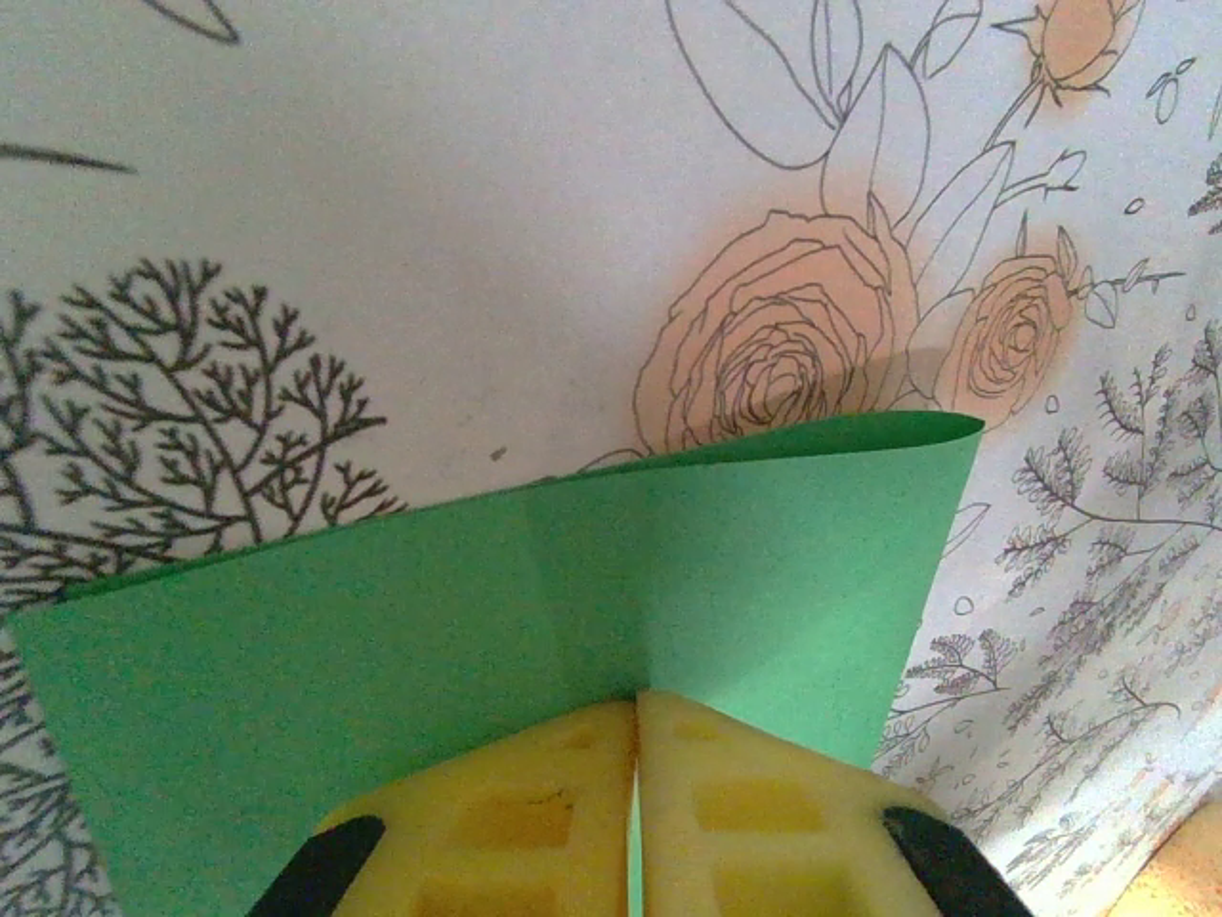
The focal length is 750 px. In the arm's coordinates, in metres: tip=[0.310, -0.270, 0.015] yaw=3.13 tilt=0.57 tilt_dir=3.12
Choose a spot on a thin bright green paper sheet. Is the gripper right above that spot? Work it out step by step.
Thin bright green paper sheet: pixel (231, 696)
Spot straight below the gripper: (631, 731)
Gap right in the picture: about -0.040 m
Gap up in the picture: about 0.028 m
Picture right, in the arm's axes = (cos(yaw), sin(yaw)) = (cos(3.13), sin(3.13)) = (-1.000, 0.012)
Picture up, in the arm's axes = (-sin(yaw), cos(yaw)) = (-0.012, -1.000)
Move = gap right * picture right + gap up * picture up = -0.040 * (-1.000, 0.012) + 0.028 * (-0.012, -1.000) = (0.040, -0.028) m
Goal = tip + move = (0.310, -0.270) + (0.040, -0.028) = (0.350, -0.298) m
Length of the move = sqrt(0.040^2 + (-0.028)^2) = 0.049 m
Lined up (within 0.02 m)? 0.049 >= 0.02, so no
